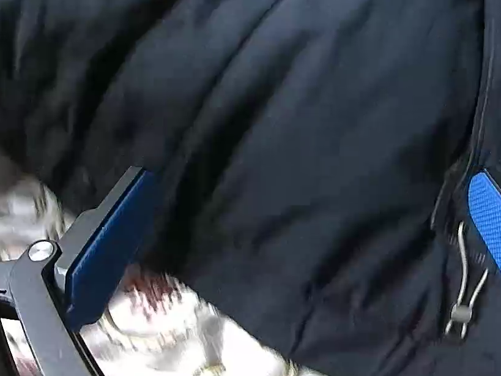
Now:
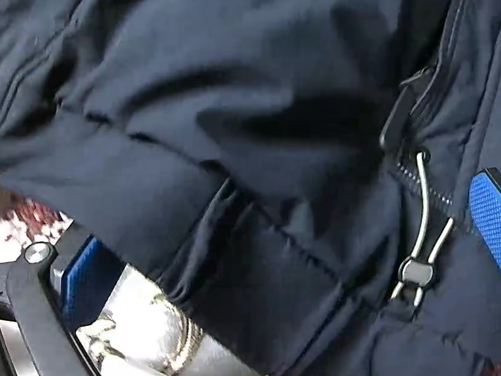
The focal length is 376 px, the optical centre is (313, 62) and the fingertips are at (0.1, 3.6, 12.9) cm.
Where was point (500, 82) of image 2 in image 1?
out of view
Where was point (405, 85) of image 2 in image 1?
[447, 174]
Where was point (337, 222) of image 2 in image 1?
[392, 288]
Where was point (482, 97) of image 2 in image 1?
out of view
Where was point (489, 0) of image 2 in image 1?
out of view
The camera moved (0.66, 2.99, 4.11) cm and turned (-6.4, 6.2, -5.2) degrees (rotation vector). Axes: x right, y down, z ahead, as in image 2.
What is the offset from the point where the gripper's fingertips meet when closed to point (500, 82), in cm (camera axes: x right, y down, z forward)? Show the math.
Match in image 1: out of view, so can't triangulate
Depth ≈ 14.2 cm
Right of the camera ≈ 7.7 cm
Down from the camera ≈ 0.8 cm
From the fingertips = (right, down, depth) - fingertips = (7.7, 0.8, 14.2) - (0.1, 3.6, 12.9) = (7.6, -2.8, 1.3) cm
Between the fingers? no
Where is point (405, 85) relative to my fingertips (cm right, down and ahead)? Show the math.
Match in image 1: (447, 174)
Lens distortion: too large to triangulate
Depth ≈ 13.5 cm
Right of the camera = (x - centre x) × depth / focal length = (405 - 313) × 13.5 / 376 = 3.3 cm
Down from the camera = (y - centre y) × depth / focal length = (85 - 62) × 13.5 / 376 = 0.8 cm
From the fingertips = (right, down, depth) - fingertips = (3.3, 0.8, 13.5) - (0.1, 3.6, 12.9) = (3.2, -2.8, 0.6) cm
Between the fingers? no
